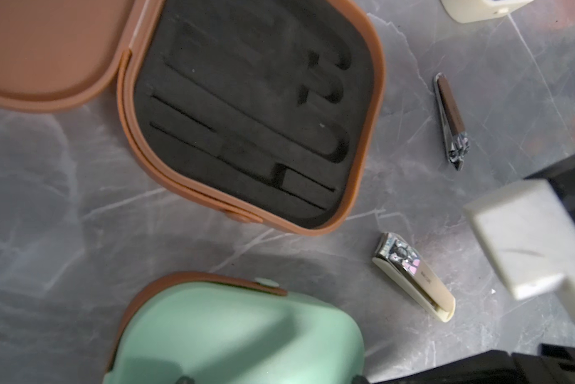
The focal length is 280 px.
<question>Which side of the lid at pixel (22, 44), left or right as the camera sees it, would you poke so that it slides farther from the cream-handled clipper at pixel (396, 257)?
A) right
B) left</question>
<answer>A</answer>
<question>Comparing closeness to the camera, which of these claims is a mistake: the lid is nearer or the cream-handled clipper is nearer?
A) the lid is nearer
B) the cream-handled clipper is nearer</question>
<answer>B</answer>
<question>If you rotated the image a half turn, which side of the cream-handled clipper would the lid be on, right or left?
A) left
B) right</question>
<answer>B</answer>
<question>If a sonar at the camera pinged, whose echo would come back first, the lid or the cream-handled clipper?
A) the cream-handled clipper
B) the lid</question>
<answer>B</answer>
